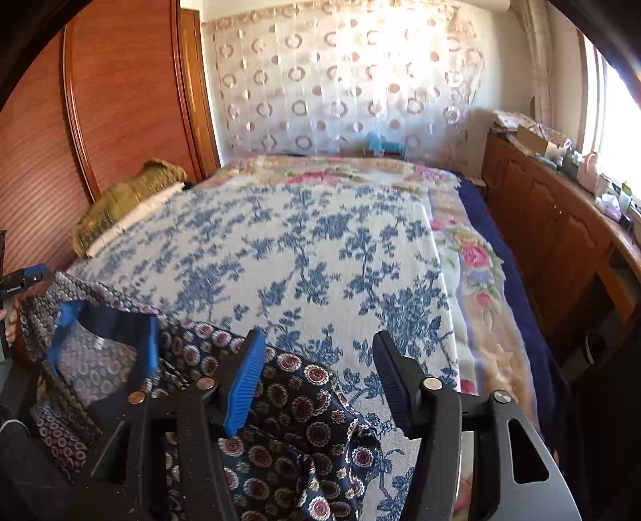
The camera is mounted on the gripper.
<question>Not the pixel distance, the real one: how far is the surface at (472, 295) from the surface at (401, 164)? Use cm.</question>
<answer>97.7</answer>
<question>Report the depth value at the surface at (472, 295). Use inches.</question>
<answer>23.6</answer>
